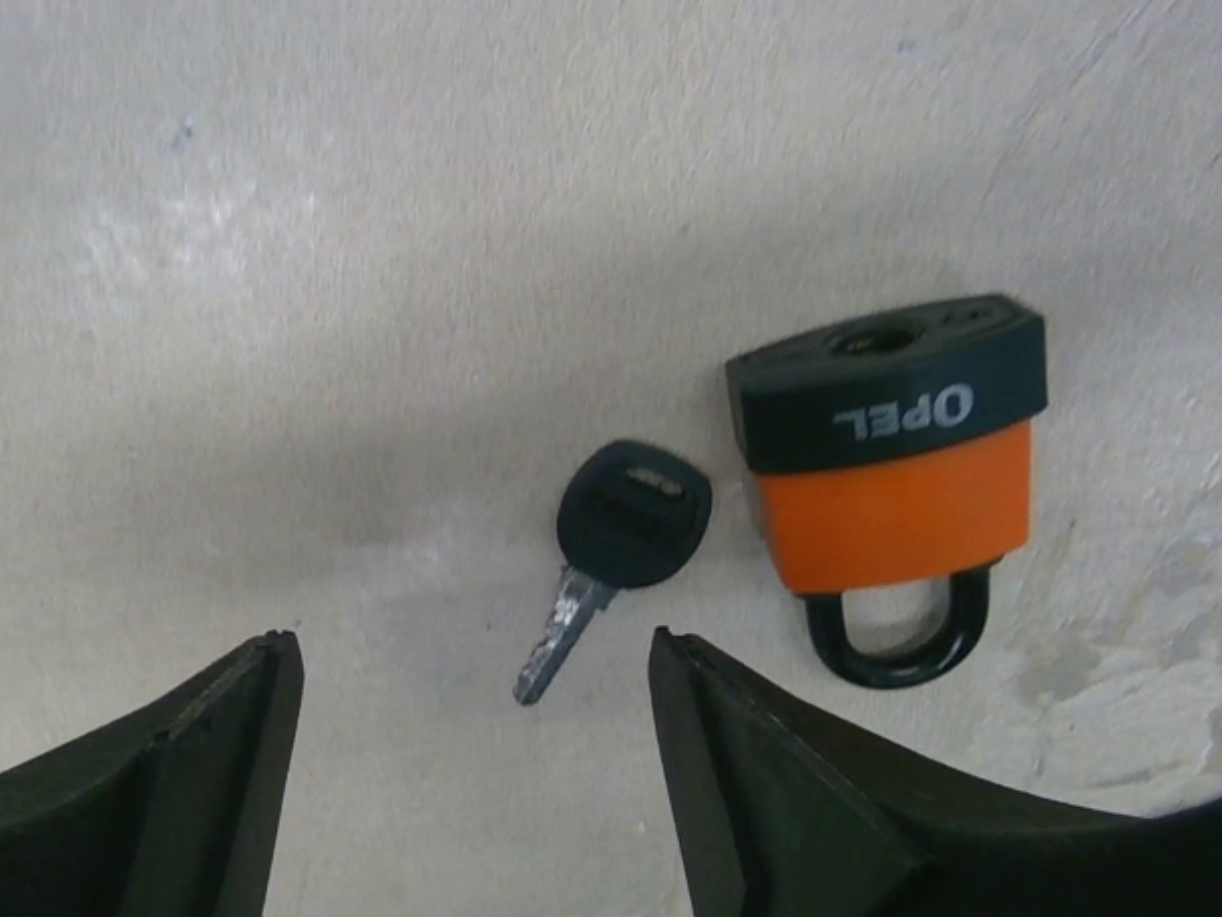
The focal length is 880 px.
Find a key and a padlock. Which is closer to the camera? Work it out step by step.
Key: pixel (634, 501), depth ≈ 16.1 cm
Padlock: pixel (889, 401), depth ≈ 13.0 cm
Compare the depths: 13.0 < 16.1
Answer: padlock
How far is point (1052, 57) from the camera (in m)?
0.13
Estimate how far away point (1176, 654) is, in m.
0.17
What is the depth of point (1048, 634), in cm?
17.0
